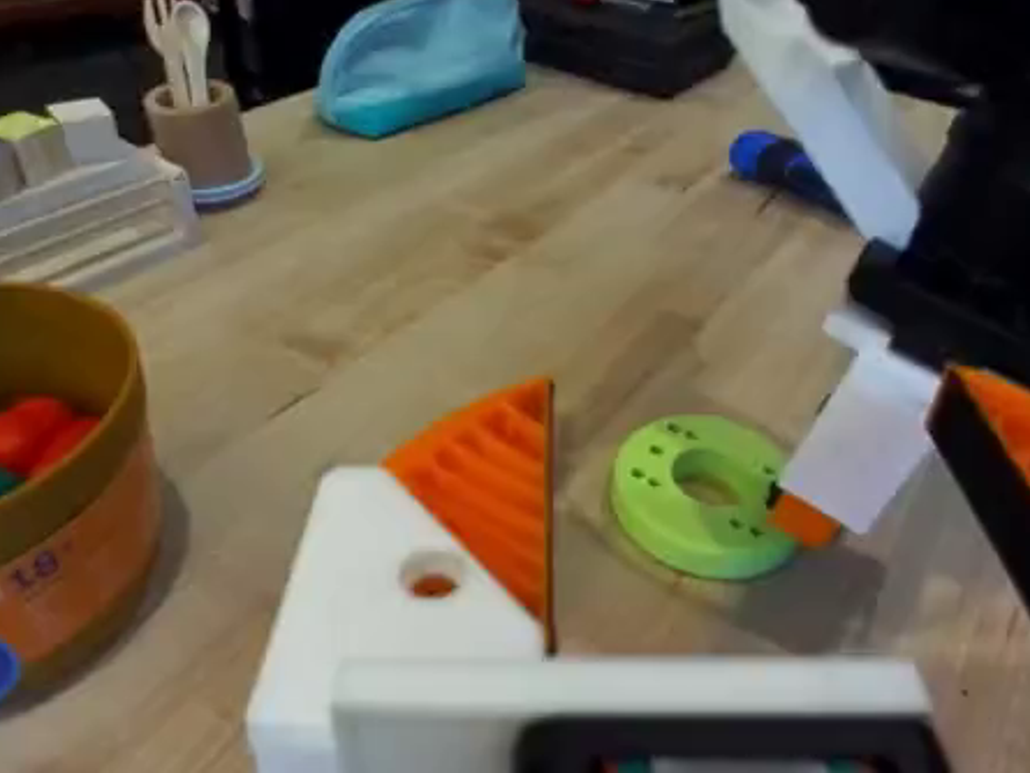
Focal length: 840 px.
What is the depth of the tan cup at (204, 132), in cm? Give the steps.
Real span ≈ 5.6 cm
Edge pixels: (155, 144), (241, 124)
Apparent span = √((241 - 155)² + (144 - 124)²) = 88 px
Distance from the camera = focal length · real span / apparent span = 840 · 5.6 / 88 = 53.5 cm
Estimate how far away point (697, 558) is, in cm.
35.3
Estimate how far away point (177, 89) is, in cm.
57.0
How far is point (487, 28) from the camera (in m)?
0.752
